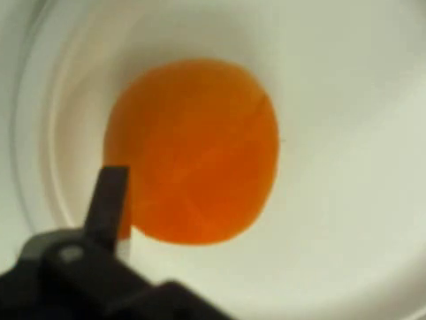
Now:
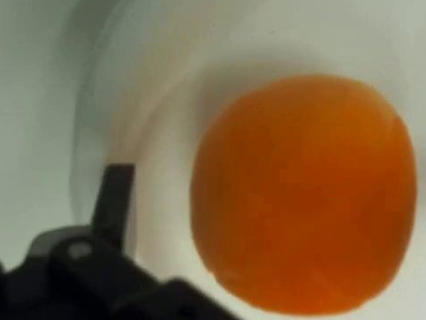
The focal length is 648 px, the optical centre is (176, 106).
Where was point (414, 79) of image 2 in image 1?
[284, 67]
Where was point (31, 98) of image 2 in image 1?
out of view
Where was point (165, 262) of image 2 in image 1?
[83, 205]
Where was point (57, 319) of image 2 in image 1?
on the gripper
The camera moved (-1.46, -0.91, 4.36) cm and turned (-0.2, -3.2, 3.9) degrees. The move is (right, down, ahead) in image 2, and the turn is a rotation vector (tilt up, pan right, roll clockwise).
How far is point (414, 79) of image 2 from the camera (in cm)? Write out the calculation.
Same point in image 1: (284, 67)
Lens distortion: small
Corrected for the turn = (284, 67) rotated by (0.2, 3.2, -3.9) degrees = (319, 56)
Parallax in x = 319 − 414 = -95 px
Pixels from centre = 319 − 176 = 143 px
Depth = (focal length × move right − pixels from centre × move ahead) ÷ parallax = (648 × (-1.46) − 143 × 4.36) ÷ (-95) = (-946.08 − 623.48) ÷ (-95) = -1569.56 ÷ (-95) = 16.5 cm
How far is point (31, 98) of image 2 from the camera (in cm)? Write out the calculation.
Same point in image 1: out of view, so can't triangulate
Depth ≈ 18.4 cm
